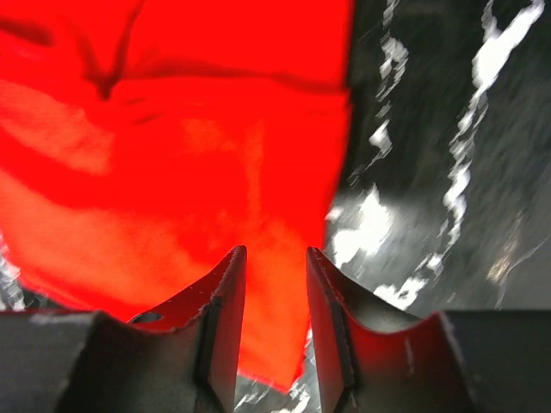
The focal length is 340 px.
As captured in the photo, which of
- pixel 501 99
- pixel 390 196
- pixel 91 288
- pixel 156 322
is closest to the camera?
pixel 156 322

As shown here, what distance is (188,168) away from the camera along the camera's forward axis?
18.4 centimetres

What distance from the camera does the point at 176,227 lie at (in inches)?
7.91

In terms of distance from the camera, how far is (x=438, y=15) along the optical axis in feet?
0.421

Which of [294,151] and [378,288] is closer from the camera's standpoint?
[294,151]

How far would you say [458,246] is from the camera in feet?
0.542

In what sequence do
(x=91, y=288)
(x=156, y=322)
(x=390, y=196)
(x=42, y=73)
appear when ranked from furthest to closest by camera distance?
(x=91, y=288)
(x=42, y=73)
(x=390, y=196)
(x=156, y=322)

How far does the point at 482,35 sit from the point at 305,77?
0.229ft

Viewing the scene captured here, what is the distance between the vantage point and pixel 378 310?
0.078m

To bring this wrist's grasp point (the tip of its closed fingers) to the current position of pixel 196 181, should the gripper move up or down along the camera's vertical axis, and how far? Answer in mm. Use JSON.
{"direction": "up", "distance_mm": 35}

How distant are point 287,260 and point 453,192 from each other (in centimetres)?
9.1

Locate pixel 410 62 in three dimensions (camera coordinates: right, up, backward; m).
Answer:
(0.054, 0.061, -0.138)

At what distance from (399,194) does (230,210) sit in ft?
0.291

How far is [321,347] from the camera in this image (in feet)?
0.306

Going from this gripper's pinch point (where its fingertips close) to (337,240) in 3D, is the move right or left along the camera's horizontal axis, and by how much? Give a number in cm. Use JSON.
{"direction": "right", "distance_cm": 3.4}

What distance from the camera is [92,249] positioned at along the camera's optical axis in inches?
8.98

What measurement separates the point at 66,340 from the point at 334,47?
14.4 cm

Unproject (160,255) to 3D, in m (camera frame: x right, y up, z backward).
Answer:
(-0.074, -0.028, -0.212)

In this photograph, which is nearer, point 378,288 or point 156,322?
point 156,322

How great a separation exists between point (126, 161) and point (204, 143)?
0.051m

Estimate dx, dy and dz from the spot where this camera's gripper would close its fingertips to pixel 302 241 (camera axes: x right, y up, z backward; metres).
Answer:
(0.015, 0.002, -0.035)

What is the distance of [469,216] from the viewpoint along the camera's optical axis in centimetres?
15.7

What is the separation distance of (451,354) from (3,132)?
0.266 meters

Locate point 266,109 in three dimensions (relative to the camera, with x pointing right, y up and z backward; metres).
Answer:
(-0.006, 0.048, -0.161)

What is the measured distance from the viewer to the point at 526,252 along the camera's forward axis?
15.6cm

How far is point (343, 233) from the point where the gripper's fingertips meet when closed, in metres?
0.050

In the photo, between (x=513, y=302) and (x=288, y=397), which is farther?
(x=288, y=397)
